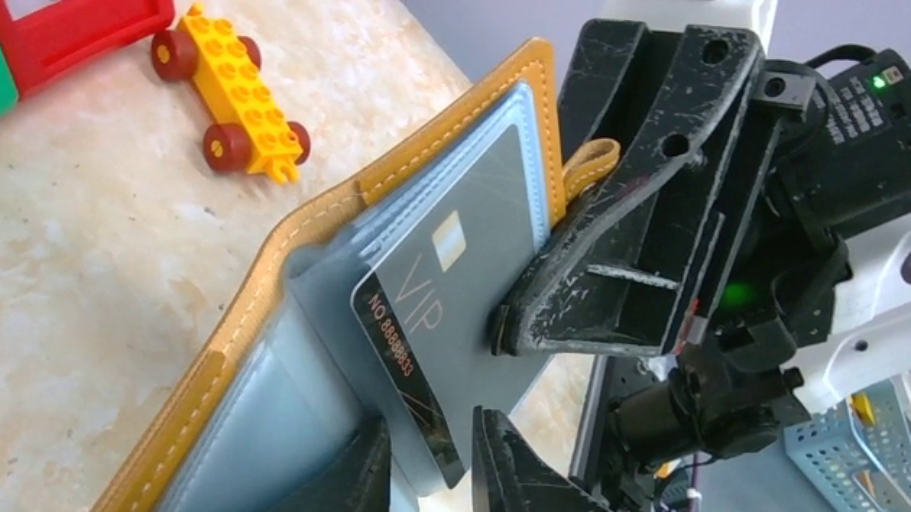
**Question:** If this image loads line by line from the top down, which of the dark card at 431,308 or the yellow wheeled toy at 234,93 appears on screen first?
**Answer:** The yellow wheeled toy

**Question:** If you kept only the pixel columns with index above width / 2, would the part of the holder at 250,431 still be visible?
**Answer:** No

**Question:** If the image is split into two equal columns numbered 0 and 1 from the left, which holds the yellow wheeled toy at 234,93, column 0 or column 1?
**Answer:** Column 0

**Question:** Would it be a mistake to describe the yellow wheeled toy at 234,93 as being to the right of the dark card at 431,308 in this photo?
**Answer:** Yes

